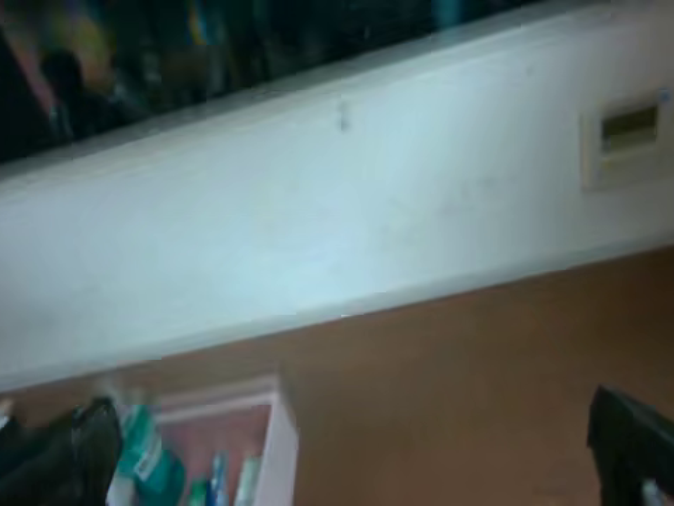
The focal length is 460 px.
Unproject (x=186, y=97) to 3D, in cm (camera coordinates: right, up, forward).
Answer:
(-24.6, 25.2, 73.8)

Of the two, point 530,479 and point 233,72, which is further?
point 233,72

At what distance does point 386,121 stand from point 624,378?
466 mm

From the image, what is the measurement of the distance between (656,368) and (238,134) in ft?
2.13

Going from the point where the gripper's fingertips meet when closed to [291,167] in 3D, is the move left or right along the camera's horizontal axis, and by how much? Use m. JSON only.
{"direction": "left", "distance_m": 0.073}

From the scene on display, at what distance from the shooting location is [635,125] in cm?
67.0

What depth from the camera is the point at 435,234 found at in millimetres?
766

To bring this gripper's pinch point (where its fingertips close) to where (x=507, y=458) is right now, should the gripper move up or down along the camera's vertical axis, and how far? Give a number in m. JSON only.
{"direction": "down", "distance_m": 0.189}

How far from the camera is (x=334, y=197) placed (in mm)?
744

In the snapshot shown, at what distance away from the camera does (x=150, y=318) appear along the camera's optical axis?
853 millimetres

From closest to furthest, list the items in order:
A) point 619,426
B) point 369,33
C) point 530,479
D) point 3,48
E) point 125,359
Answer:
point 619,426 → point 530,479 → point 369,33 → point 3,48 → point 125,359

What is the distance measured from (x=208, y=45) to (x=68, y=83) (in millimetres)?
247

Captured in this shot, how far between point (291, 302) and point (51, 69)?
1.817 feet

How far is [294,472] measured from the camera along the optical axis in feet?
1.81

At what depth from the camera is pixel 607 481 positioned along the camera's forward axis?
0.09 meters

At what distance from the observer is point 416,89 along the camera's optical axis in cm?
66.7

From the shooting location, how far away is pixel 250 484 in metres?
0.52

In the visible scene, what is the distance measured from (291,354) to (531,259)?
44.1 centimetres

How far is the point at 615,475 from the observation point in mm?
84

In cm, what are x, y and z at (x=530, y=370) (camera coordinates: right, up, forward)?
(25.3, -15.4, 59.7)

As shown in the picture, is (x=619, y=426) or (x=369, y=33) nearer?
(x=619, y=426)

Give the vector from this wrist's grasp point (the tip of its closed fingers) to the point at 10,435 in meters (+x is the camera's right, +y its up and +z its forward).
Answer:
(-0.374, -0.174, 0.422)

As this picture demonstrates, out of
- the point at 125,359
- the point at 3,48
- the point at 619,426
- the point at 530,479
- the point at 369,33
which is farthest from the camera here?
the point at 125,359

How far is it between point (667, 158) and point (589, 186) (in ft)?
0.39

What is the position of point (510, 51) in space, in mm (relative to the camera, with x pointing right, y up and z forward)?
(245, 285, 639)

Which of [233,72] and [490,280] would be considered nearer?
[233,72]

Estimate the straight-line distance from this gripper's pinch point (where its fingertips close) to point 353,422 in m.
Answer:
0.54
